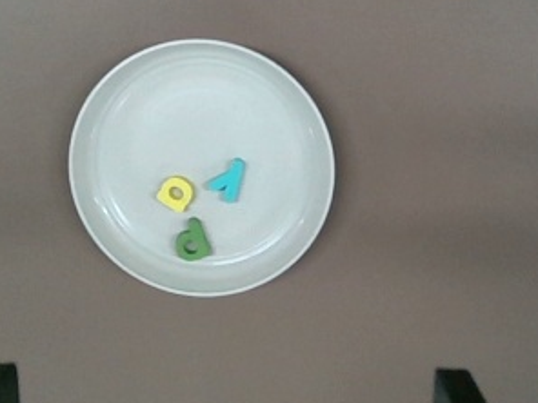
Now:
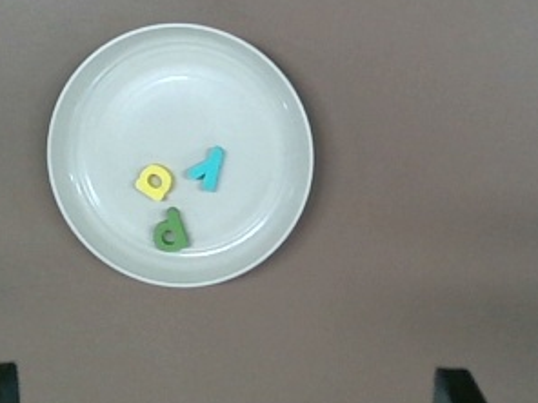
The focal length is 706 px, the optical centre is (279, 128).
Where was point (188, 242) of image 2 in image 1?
[209, 251]
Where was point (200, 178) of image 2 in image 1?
[222, 189]
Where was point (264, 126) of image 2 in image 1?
[284, 138]
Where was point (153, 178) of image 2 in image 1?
[174, 190]
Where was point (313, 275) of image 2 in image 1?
[333, 281]
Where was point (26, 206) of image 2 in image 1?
[48, 216]
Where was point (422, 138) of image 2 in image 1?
[442, 148]
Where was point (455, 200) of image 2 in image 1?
[474, 208]
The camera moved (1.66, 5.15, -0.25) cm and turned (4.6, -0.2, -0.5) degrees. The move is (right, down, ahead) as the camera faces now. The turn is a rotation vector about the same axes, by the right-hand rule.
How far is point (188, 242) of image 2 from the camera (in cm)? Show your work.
Match in image 1: (209, 251)
Lens distortion: small
With the camera's turn undone = (209, 251) rotated by (-4.6, 0.2, 0.5) degrees = (209, 310)
Shift in y = 310 - 242 = 68 px
Pixels from centre = 310 - 128 = 182 px
Depth = (focal length × move down - pixels from centre × move ahead) / shift = (706 × 5.15 - 182 × (-0.25)) / 68 = (3635.9 - (-45.5)) / 68 = 3681.4 / 68 = 54.1 cm
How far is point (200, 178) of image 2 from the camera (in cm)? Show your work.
Match in image 1: (222, 189)
Lens distortion: small
With the camera's turn undone = (222, 189) rotated by (-4.6, 0.2, 0.5) degrees = (223, 246)
Shift in y = 246 - 178 = 68 px
Pixels from centre = 246 - 128 = 118 px
Depth = (focal length × move down - pixels from centre × move ahead) / shift = (706 × 5.15 - 118 × (-0.25)) / 68 = (3635.9 - (-29.5)) / 68 = 3665.4 / 68 = 53.9 cm
